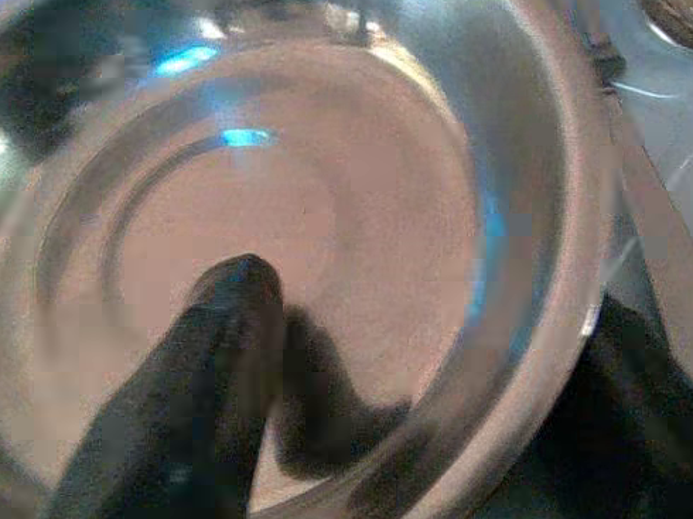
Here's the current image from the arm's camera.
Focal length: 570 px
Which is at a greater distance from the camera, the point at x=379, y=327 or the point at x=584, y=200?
the point at x=379, y=327
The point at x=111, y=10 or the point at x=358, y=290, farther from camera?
the point at x=111, y=10
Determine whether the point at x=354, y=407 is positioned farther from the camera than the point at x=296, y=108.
no
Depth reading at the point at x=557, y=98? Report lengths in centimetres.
about 8.5 cm
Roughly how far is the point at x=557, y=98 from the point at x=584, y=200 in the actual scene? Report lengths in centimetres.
about 1.9 cm
